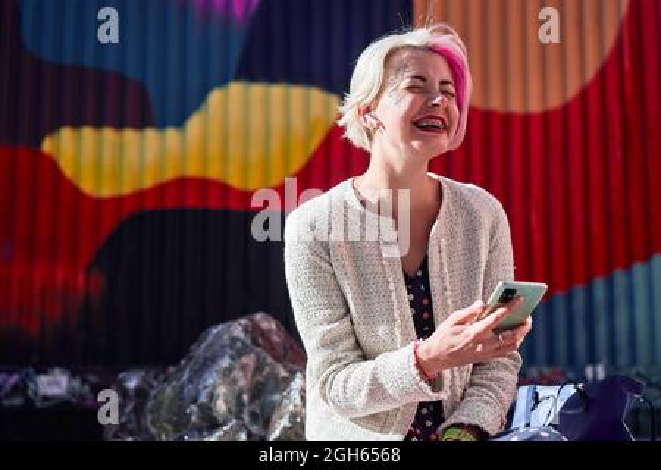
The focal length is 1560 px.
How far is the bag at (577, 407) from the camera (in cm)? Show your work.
Endpoints: (516, 395), (644, 395)
Actual size ≈ 19.6 cm
Size in the image = 644 - 516 = 128 px
Distance from the camera = focal length × actual size / size in the image = 1560 × 19.6 / 128 = 238.9 cm
